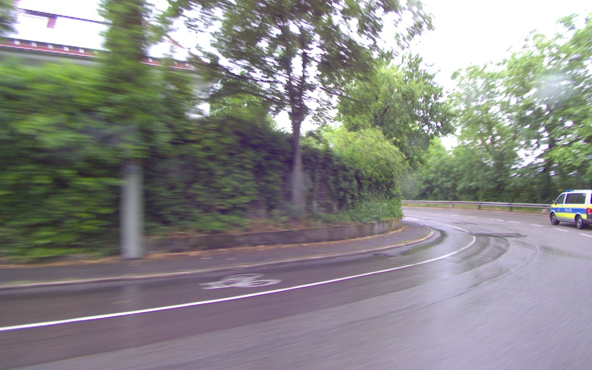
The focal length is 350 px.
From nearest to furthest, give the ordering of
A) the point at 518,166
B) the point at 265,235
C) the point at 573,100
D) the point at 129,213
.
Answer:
the point at 129,213
the point at 265,235
the point at 573,100
the point at 518,166

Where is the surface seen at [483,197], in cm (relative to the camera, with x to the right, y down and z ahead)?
(2063, 128, 3850)

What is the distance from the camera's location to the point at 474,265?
828 centimetres

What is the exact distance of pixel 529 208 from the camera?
96.3 feet

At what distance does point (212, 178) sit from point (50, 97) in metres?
4.04

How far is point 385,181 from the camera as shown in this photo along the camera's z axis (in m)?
20.1

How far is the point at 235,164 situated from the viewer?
34.0ft

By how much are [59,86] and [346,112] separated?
995 centimetres

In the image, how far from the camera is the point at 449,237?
1391cm

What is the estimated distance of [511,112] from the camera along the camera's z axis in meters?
30.1

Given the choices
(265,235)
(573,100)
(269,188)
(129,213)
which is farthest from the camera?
(573,100)

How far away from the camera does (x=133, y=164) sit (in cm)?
776

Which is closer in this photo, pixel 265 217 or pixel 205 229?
pixel 205 229

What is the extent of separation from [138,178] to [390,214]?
1233cm

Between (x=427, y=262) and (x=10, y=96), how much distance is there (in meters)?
9.40

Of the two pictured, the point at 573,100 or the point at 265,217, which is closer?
the point at 265,217

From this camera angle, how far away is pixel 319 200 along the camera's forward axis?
42.7ft

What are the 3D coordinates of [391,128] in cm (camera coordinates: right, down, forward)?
(506, -287, 1869)

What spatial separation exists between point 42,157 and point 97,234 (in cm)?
185

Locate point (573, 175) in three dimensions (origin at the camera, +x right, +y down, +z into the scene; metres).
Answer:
(24.34, -0.78, 30.64)

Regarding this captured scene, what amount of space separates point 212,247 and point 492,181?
35679 millimetres

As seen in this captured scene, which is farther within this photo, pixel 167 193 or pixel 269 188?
pixel 269 188

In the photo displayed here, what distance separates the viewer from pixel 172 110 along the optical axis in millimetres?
9051
